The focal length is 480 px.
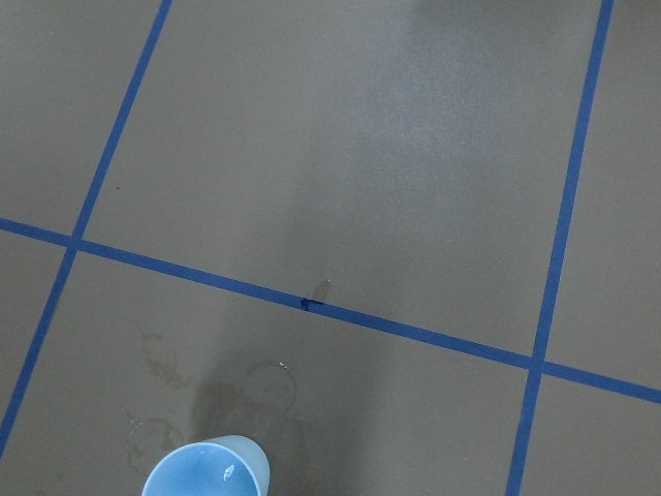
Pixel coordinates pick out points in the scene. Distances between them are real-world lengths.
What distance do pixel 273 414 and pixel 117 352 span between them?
0.14m

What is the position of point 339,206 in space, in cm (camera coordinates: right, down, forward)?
(0.7, -3.4, 40.4)

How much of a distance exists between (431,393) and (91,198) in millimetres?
333

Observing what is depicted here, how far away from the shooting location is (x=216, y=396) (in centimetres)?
38.4

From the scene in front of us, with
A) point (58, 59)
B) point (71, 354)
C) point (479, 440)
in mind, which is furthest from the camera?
point (58, 59)

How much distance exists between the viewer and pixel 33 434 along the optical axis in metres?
0.39

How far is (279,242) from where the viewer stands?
0.40 m

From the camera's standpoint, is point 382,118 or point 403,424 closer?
point 403,424

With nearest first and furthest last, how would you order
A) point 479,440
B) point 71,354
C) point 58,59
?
point 479,440 < point 71,354 < point 58,59

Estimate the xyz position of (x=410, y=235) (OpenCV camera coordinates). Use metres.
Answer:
(0.066, -0.009, 0.396)

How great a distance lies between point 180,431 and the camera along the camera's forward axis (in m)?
0.38

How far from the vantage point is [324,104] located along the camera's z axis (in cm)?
42.1

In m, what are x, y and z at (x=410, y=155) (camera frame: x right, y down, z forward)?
(0.068, -0.078, 0.408)

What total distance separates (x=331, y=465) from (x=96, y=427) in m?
0.19

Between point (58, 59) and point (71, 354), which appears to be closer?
point (71, 354)

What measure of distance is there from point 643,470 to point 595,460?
0.117 feet

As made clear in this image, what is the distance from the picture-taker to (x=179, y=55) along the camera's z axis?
0.44 m

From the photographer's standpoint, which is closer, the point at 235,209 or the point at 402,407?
the point at 402,407

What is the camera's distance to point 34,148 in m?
0.43

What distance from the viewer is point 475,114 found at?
16.16 inches

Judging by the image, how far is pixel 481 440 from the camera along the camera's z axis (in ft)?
1.20

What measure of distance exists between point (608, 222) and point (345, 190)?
0.711ft

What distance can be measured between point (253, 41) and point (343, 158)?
0.14 meters
